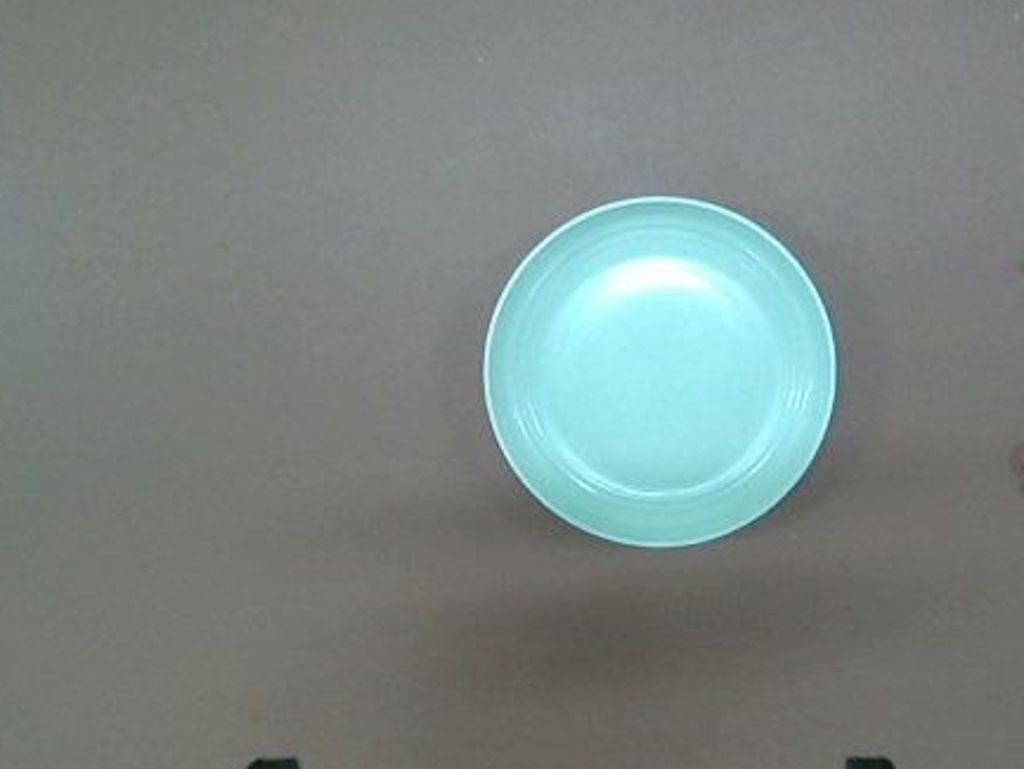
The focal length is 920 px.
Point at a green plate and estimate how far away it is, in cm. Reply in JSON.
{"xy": [663, 375], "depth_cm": 53.5}
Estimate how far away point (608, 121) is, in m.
0.52
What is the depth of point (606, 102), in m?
0.52
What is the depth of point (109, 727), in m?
0.58
